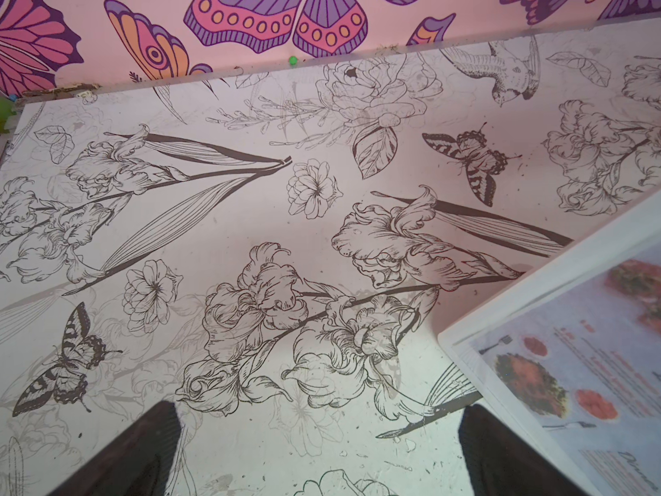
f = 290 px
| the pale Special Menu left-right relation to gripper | right |
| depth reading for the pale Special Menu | 134 mm |
